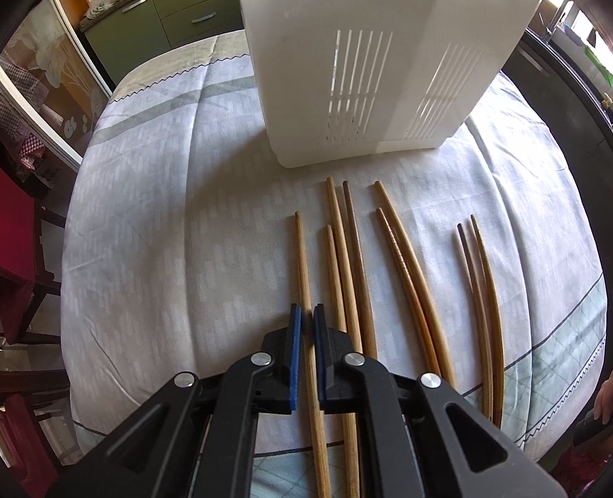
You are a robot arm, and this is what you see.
[INFO] the surface at column 155, row 234 depth (from camera): 142 millimetres.
[INFO] how much farther the surface at column 208, row 102 is than the surface at column 230, row 201: 28 millimetres.
[INFO] lens-to-surface at column 277, row 194 distance: 148 millimetres.
[INFO] est. distance the surface at column 230, row 201 to the surface at column 158, row 261: 61 millimetres.
[INFO] dist the surface at column 277, row 194 to the surface at column 447, row 323: 132 millimetres.
